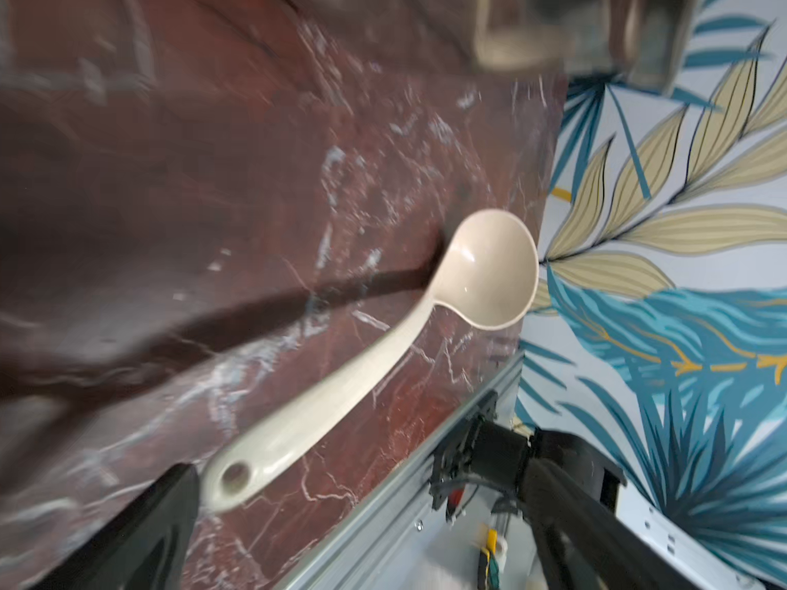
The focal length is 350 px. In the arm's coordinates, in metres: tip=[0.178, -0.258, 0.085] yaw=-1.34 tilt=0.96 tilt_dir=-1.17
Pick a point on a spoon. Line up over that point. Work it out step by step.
Spoon: pixel (483, 283)
Going straight down, the gripper lands at: (211, 382)
Offset right in the image ≈ 0.223 m
Offset up in the image ≈ -0.020 m, after correcting for the viewing angle (in raw pixels, the point is above the landing spot)
Image right, in the arm's axes = (cos(yaw), sin(yaw)) = (cos(-1.34), sin(-1.34)) = (0.229, -0.973)
Image up, in the arm's axes = (-sin(yaw), cos(yaw)) = (0.973, 0.229)
Move = offset right * image right + offset up * image up = 0.223 * (0.229, -0.973) + (-0.020) * (0.973, 0.229) = (0.032, -0.222) m
Goal = tip + move = (0.178, -0.258) + (0.032, -0.222) = (0.210, -0.480) m
Distance to move = sqrt(0.032^2 + (-0.222)^2) = 0.224 m
Lined up before the move (within 0.02 m)? 0.224 >= 0.02, so no
